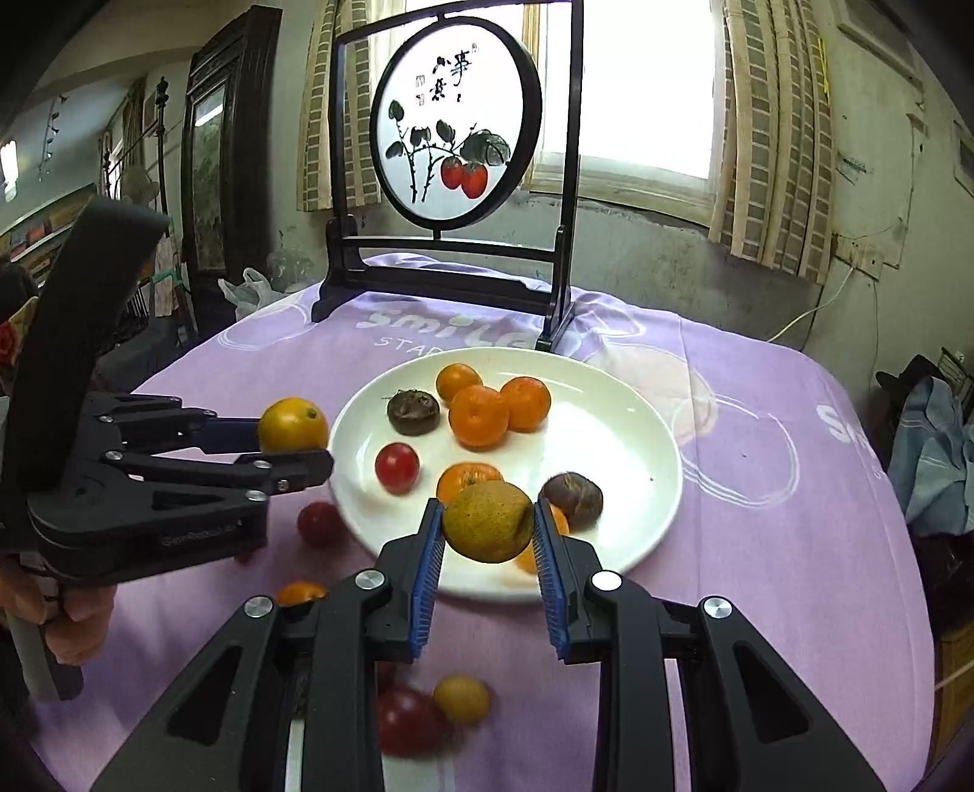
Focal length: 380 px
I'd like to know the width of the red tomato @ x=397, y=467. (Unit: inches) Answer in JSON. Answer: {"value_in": 1.2}
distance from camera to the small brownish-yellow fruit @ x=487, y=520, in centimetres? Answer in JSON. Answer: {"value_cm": 10.6}
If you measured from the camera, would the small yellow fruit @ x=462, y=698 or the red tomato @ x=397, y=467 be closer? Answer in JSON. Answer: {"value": "small yellow fruit"}
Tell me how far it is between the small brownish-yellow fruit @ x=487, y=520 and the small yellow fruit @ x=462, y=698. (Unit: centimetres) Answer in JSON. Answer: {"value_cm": 10.2}
